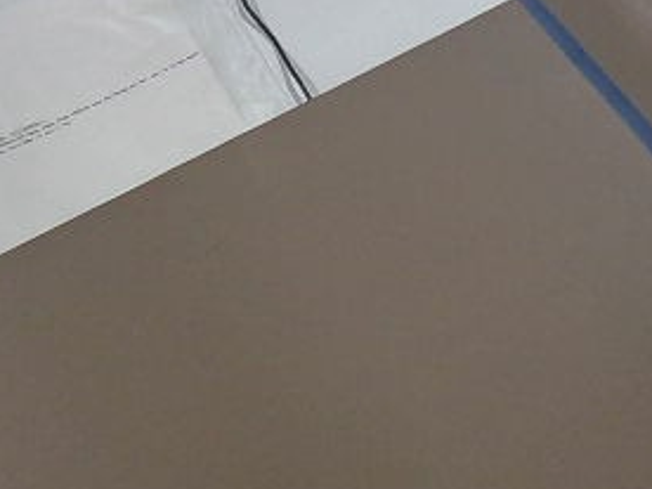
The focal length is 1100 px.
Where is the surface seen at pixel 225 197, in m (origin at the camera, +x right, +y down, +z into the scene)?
(-0.055, -0.026, 0.607)

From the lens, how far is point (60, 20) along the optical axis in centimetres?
84.0

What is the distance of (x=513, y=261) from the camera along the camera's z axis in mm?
562

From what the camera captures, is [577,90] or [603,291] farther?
[577,90]

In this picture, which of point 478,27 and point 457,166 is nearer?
point 457,166

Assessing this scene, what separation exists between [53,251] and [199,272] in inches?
3.33

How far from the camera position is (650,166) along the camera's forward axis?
0.58 m

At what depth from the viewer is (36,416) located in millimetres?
553

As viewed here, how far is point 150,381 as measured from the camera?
1.819 feet

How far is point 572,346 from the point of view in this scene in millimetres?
533

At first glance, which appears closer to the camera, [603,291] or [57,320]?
[603,291]

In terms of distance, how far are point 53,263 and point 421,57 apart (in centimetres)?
23.8

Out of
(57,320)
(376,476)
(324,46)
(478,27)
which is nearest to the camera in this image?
(376,476)

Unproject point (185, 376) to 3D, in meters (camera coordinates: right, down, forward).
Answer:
(-0.071, 0.067, 0.553)

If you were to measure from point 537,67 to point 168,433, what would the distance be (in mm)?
289

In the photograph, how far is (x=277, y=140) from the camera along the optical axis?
622 mm

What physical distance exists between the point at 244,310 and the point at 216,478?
0.09 metres

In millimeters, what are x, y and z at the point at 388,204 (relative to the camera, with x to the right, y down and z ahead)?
(34, -21, 590)

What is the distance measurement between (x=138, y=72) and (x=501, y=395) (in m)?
0.41

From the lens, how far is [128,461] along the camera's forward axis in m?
0.53

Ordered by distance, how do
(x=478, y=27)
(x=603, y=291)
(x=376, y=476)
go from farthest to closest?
(x=478, y=27), (x=603, y=291), (x=376, y=476)

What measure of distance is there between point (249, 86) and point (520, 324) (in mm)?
321

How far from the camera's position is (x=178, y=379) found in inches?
21.77
